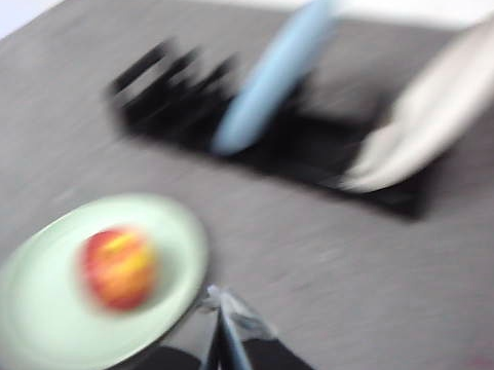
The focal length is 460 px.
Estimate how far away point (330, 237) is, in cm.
47.6
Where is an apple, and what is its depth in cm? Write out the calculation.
Pixel: (118, 267)
Edge pixels: (107, 228), (132, 309)
Size in pixels = √((132 − 107)² + (309 − 228)²) = 85 px
Real size ≈ 7.8 cm
Depth = focal length × real size ÷ size in pixels = 460 × 7.8 ÷ 85 = 42.2 cm
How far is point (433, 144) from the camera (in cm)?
38.6
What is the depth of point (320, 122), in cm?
58.2
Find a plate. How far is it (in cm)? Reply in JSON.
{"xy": [39, 309], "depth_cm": 45.9}
